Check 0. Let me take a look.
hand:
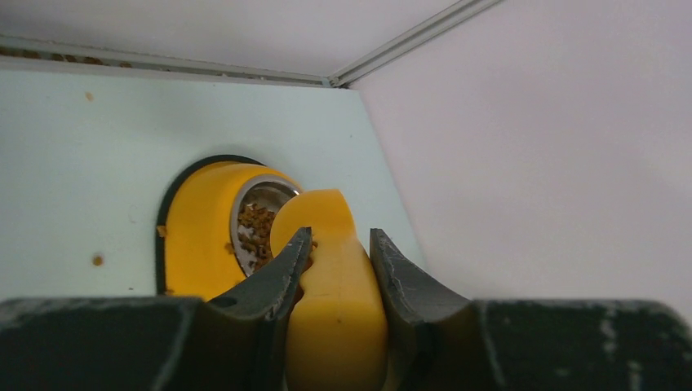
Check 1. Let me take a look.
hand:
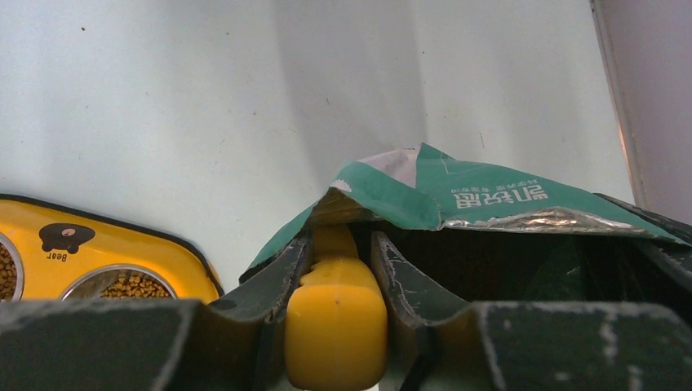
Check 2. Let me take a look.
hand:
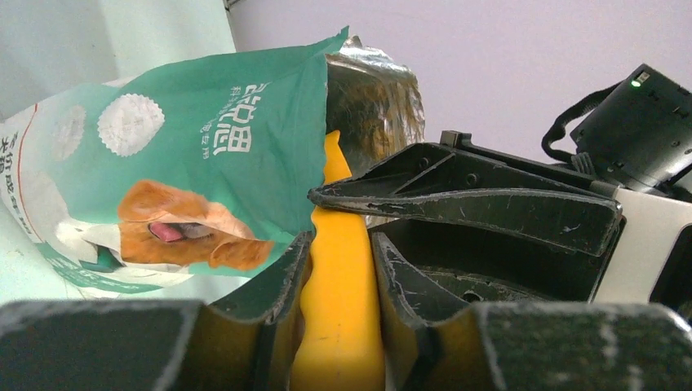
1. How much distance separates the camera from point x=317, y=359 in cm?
Point x=317, y=359 sits about 8.2 cm away.
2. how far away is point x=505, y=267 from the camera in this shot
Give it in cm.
Roughly 17.1 cm.
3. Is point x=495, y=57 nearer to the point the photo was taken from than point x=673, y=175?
Nope
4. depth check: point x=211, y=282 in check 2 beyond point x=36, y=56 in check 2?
Yep
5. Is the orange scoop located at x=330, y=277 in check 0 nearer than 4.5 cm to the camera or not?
Nope
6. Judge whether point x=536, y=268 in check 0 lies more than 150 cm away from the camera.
Nope
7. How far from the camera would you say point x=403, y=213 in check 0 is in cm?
I'd estimate 76.2 cm.
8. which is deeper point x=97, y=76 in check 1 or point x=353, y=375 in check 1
Point x=97, y=76 in check 1 sits farther back.
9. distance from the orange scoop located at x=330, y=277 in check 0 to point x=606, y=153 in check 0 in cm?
Roughly 66.8 cm in a straight line.
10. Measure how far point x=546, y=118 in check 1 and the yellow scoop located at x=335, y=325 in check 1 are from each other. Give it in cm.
The distance is about 59.7 cm.
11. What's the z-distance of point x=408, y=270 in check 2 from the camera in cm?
10.1 cm, roughly.
